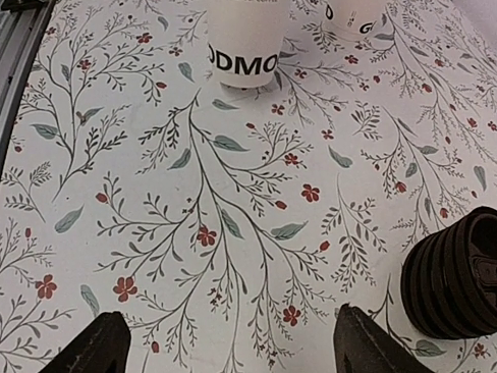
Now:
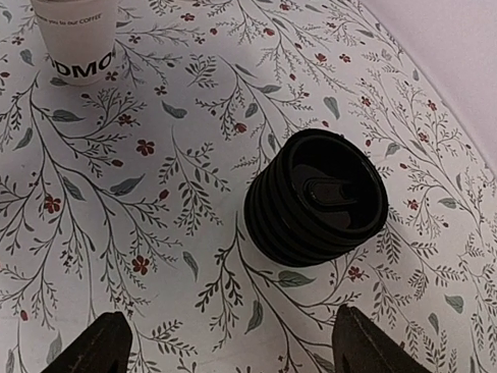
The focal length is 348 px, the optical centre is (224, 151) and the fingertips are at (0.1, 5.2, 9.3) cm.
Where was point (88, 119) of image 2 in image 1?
[252, 152]
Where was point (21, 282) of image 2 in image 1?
[159, 313]
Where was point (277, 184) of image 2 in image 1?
[454, 256]
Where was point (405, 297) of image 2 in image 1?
out of view
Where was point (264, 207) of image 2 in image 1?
[431, 276]
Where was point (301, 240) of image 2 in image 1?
[463, 317]
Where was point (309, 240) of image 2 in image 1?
[470, 318]
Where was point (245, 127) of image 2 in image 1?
[405, 188]
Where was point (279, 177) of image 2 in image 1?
[459, 250]
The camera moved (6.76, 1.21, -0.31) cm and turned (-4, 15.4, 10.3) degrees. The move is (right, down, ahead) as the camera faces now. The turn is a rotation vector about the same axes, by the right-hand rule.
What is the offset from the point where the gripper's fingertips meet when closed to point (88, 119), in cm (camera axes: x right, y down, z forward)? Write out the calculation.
In image 1: (252, 152)
Lens distortion: too large to triangulate
Depth ≈ 30.5 cm
Right of the camera ≈ -12.7 cm
Down from the camera ≈ -3.0 cm
Offset = (right, down, depth) - fingertips = (-12.7, -3.0, 30.5) - (0.1, 5.2, 9.3) = (-12.8, -8.2, 21.2) cm
Between the fingers? no
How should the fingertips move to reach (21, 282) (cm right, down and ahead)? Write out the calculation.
In image 1: (159, 313)
Lens distortion: too large to triangulate
Depth ≈ 21.9 cm
Right of the camera ≈ -15.3 cm
Down from the camera ≈ 9.9 cm
Offset = (right, down, depth) - fingertips = (-15.3, 9.9, 21.9) - (0.1, 5.2, 9.3) = (-15.4, 4.7, 12.6) cm
Between the fingers? no
